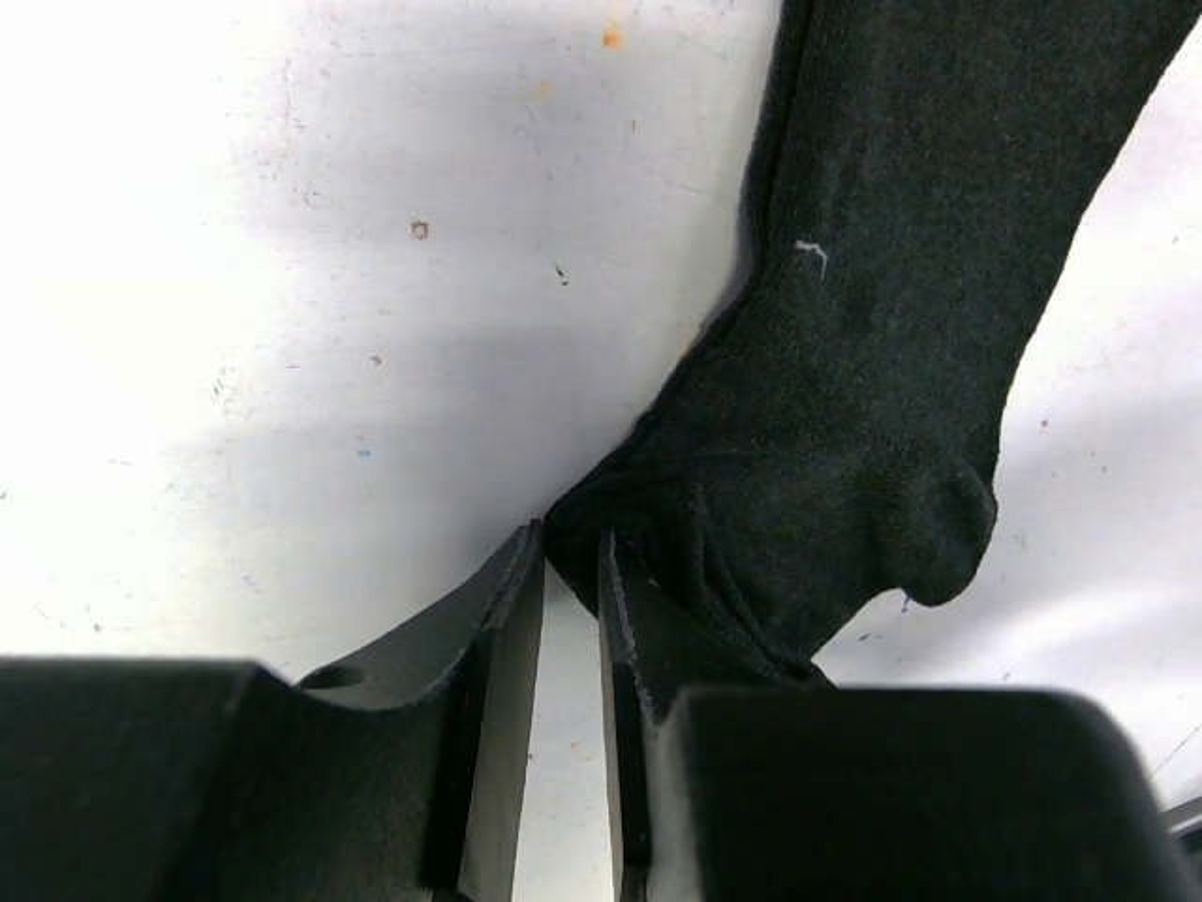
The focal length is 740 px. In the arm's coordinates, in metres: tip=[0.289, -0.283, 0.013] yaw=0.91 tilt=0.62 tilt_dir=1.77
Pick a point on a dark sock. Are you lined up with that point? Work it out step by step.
Dark sock: at (802, 474)
Where the gripper would land if lowered straight down: (566, 539)
Offset right in the image ≈ 0.052 m
Offset up in the image ≈ 0.009 m
Image right, in the arm's axes = (cos(yaw), sin(yaw)) = (cos(0.91), sin(0.91)) = (0.614, 0.790)
Image up, in the arm's axes = (-sin(yaw), cos(yaw)) = (-0.790, 0.614)
Move = offset right × image right + offset up × image up = 0.052 × (0.614, 0.790) + 0.009 × (-0.790, 0.614) = (0.025, 0.047) m
Target = tip + move = (0.289, -0.283) + (0.025, 0.047) = (0.314, -0.236) m
Distance to move = √(0.025² + 0.047²) = 0.053 m
Lined up (within 0.02 m)? 0.053 ≥ 0.02, so no
